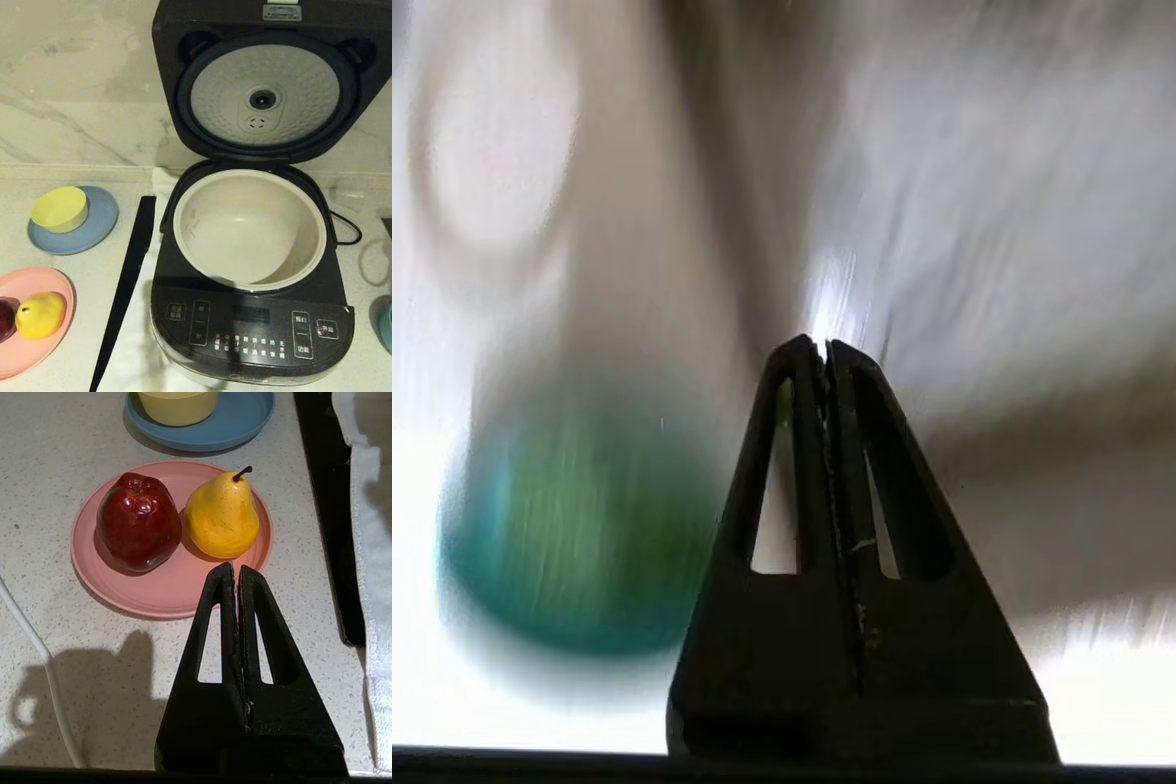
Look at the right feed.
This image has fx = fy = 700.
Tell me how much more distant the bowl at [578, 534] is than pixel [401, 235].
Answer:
40 mm
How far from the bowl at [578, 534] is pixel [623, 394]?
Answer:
64 mm
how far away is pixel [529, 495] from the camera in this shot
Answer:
281 mm
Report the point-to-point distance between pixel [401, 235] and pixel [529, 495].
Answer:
110 mm
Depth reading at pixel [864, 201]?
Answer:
270 mm
